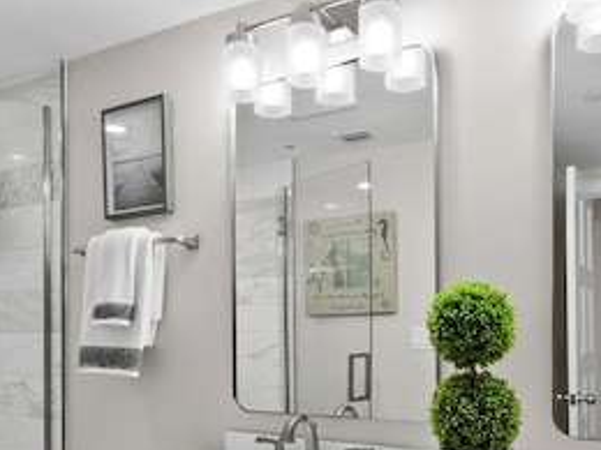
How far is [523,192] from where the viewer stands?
1658mm

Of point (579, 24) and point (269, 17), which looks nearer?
point (579, 24)

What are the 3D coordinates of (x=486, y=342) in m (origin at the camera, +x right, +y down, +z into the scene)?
(0.40, 0.26, 1.42)

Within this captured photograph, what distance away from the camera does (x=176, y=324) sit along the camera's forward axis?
2.25 meters

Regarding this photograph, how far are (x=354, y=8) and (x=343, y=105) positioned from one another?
10.2 inches

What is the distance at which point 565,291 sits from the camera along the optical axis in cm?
155

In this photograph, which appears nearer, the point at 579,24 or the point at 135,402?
the point at 579,24

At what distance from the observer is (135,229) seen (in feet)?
7.41

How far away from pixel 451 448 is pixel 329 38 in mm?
1191

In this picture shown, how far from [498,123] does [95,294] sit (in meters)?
1.37

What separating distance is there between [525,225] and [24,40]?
1.85 meters

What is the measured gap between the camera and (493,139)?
1721mm

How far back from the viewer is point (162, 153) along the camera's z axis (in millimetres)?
2343

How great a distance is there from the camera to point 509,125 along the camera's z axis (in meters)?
1.70

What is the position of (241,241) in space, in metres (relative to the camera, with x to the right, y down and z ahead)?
(-0.18, 0.06, 2.11)

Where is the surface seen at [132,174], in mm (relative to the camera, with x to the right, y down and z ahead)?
(-569, -156, 2417)

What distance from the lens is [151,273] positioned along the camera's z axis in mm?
2217

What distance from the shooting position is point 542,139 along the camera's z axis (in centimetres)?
165

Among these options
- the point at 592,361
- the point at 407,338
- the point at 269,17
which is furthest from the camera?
the point at 269,17

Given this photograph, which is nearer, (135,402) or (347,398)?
(347,398)

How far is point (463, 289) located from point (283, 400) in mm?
738

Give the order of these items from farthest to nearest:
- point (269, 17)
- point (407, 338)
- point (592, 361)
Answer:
point (269, 17), point (407, 338), point (592, 361)

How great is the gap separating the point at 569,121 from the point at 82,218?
5.69 ft
